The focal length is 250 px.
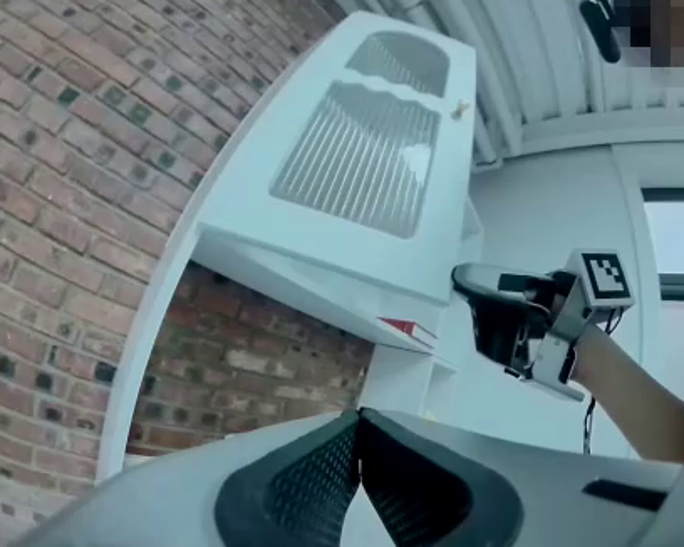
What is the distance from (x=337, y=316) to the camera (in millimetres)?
560

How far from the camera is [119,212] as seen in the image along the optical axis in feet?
1.38

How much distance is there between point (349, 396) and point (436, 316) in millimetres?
446

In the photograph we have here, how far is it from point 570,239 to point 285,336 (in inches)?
56.65

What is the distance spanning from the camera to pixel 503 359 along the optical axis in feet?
0.82

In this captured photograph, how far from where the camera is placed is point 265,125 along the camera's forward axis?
1.027ft

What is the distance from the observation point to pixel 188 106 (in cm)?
50.4

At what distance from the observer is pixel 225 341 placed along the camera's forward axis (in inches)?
22.85

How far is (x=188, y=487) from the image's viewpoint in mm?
48

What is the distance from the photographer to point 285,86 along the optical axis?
334 mm

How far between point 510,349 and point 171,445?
0.71 meters

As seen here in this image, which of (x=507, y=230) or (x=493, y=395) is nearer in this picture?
(x=493, y=395)

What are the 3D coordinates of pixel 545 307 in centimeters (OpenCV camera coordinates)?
(20.8, 3.3, 21.5)

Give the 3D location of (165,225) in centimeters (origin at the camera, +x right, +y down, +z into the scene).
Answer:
(-38.6, -10.7, 48.9)

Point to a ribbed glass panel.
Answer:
(359, 143)

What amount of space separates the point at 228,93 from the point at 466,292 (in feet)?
2.42

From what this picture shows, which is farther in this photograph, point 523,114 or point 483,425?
point 523,114

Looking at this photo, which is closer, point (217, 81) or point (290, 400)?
point (217, 81)
